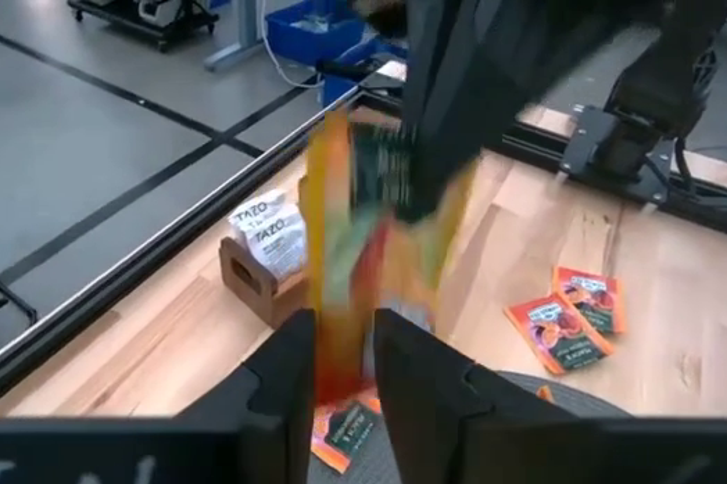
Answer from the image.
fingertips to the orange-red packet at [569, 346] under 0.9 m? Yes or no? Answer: yes
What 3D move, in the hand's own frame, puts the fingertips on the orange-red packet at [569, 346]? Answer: right 0.230 m, down 0.164 m, forward 0.260 m
